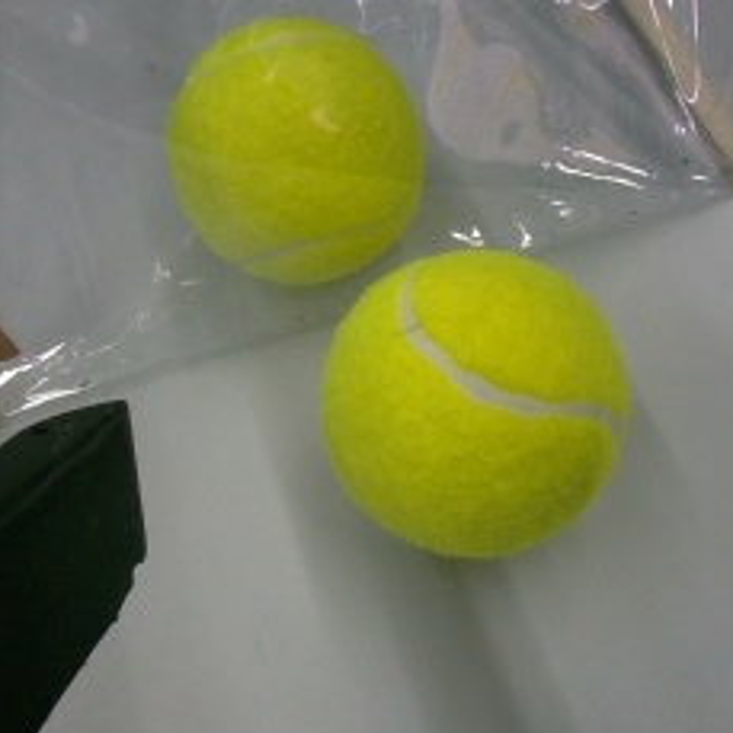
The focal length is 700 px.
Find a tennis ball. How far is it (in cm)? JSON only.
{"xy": [472, 392], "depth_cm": 12.4}
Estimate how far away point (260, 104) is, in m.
0.153
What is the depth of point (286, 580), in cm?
17.3
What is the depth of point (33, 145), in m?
0.235
